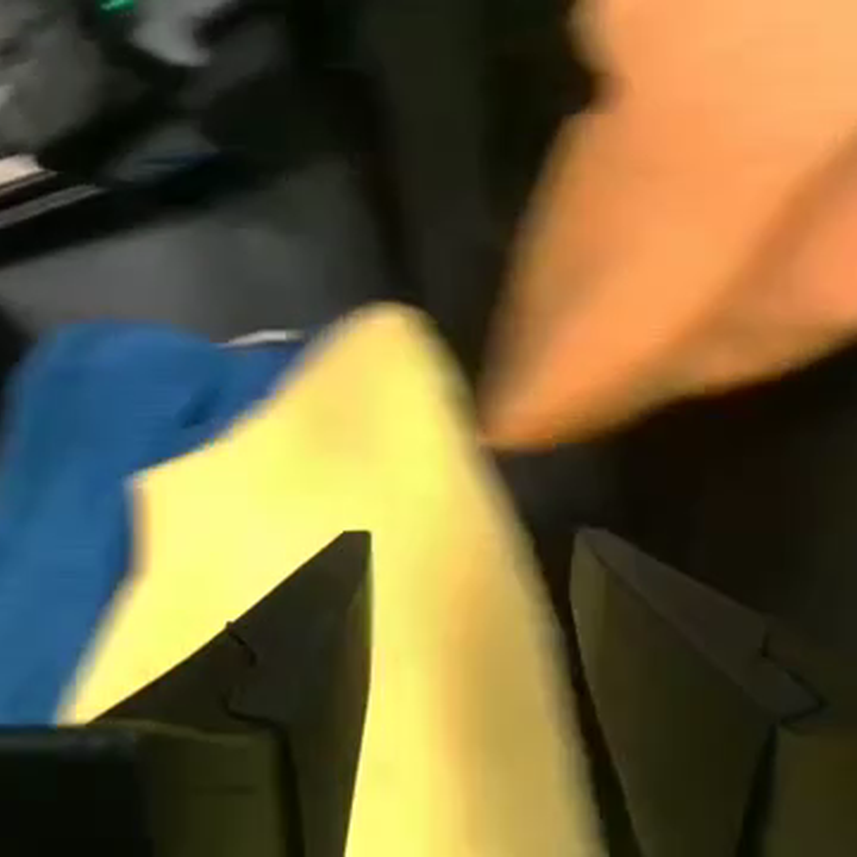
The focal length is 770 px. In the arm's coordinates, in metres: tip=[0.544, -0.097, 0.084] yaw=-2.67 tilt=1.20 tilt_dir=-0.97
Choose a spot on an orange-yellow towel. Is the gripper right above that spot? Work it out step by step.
Orange-yellow towel: pixel (715, 251)
Going straight down, the gripper lands at: (578, 789)
Offset right in the image ≈ 0.054 m
Offset up in the image ≈ 0.070 m
Image right, in the arm's axes = (cos(yaw), sin(yaw)) = (cos(-2.67), sin(-2.67)) = (-0.891, -0.454)
Image up, in the arm's axes = (-sin(yaw), cos(yaw)) = (0.454, -0.891)
Move = offset right * image right + offset up * image up = 0.054 * (-0.891, -0.454) + 0.070 * (0.454, -0.891) = (-0.016, -0.087) m
Target = tip + move = (0.544, -0.097) + (-0.016, -0.087) = (0.528, -0.184) m
Distance to move = sqrt((-0.016)^2 + (-0.087)^2) = 0.088 m
Lined up (within 0.02 m)? 0.088 >= 0.02, so no
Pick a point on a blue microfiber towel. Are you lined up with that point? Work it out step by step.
Blue microfiber towel: pixel (127, 391)
Going straight down, the gripper lands at: (578, 789)
Offset right in the image ≈ -0.143 m
Offset up in the image ≈ 0.164 m
Image right, in the arm's axes = (cos(yaw), sin(yaw)) = (cos(-2.67), sin(-2.67)) = (-0.891, -0.454)
Image up, in the arm's axes = (-sin(yaw), cos(yaw)) = (0.454, -0.891)
Move = offset right * image right + offset up * image up = -0.143 * (-0.891, -0.454) + 0.164 * (0.454, -0.891) = (0.202, -0.081) m
Target = tip + move = (0.544, -0.097) + (0.202, -0.081) = (0.746, -0.178) m
Distance to move = sqrt(0.202^2 + (-0.081)^2) = 0.218 m
Lined up (within 0.02 m)? 0.218 >= 0.02, so no
